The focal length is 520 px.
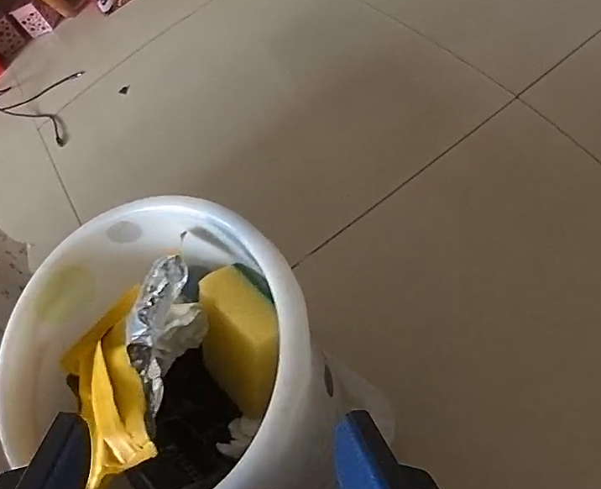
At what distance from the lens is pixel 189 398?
335mm

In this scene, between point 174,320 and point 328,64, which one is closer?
point 174,320

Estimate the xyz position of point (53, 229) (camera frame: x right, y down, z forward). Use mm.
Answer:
(-385, -28, 747)

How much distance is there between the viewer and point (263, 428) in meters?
0.212

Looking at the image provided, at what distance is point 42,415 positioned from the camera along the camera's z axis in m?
0.272

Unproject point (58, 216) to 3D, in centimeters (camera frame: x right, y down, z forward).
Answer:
(-38.3, -5.0, 76.0)

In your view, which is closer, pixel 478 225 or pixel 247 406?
pixel 247 406

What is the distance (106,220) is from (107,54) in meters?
0.808

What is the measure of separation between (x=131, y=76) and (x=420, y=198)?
1.926ft

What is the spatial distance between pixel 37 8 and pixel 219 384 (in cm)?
112.3

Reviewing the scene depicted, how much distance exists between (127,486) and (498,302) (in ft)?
1.371

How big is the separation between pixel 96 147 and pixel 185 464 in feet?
2.183

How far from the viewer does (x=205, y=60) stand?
85.0cm

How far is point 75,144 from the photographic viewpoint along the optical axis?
2.747 feet

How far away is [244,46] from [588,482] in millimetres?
800

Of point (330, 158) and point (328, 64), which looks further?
point (328, 64)

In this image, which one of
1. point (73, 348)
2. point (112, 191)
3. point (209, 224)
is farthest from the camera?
point (112, 191)

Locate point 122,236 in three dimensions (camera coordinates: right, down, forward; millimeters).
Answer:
(-107, -6, 300)

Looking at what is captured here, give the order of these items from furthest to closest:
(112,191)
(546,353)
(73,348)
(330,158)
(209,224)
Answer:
(112,191), (330,158), (546,353), (73,348), (209,224)

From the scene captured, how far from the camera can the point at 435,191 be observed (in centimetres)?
61.3

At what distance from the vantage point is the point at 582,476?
0.421m

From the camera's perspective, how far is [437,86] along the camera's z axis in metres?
0.693

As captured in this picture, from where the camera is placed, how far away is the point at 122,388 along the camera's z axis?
0.245 metres
